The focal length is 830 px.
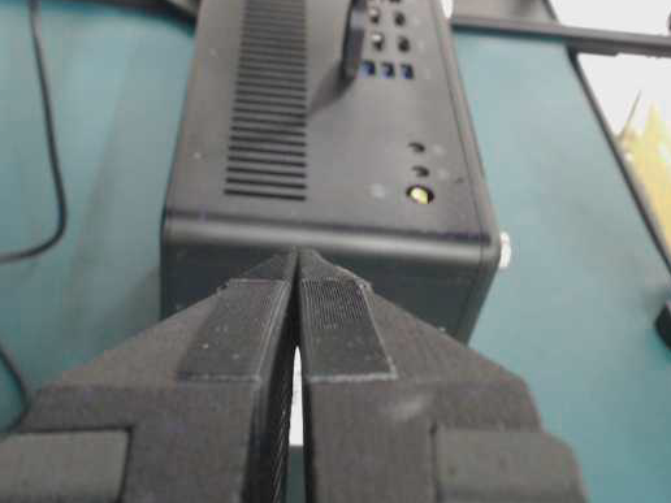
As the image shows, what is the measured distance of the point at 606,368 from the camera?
492mm

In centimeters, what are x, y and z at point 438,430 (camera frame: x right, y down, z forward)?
(0.9, 1.6, 7.6)

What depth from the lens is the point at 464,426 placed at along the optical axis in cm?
7.7

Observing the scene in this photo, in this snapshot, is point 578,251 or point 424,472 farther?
point 578,251

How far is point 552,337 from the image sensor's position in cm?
50.4

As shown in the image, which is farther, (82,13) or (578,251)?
(82,13)

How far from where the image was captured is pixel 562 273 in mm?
546

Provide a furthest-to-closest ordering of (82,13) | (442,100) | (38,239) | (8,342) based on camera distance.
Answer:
(82,13)
(38,239)
(8,342)
(442,100)

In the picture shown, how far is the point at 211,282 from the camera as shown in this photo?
28.6 cm

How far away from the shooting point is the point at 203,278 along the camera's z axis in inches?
11.16

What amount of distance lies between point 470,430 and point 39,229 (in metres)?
0.461

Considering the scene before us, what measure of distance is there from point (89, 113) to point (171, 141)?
0.065 metres

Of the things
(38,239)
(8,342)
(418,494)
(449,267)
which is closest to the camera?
(418,494)

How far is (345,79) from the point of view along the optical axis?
33.7 cm

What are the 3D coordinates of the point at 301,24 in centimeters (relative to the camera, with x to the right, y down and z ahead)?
(-1.5, -10.1, 36.5)

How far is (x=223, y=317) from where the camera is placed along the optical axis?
0.111 m

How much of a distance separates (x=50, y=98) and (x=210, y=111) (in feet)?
1.081

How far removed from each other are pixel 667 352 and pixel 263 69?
0.322 metres

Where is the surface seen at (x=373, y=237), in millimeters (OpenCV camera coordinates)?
(13, -5, 278)

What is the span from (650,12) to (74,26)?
0.579 meters

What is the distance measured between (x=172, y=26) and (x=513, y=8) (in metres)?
0.334

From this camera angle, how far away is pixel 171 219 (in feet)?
0.889

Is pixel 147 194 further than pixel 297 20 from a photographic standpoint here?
Yes
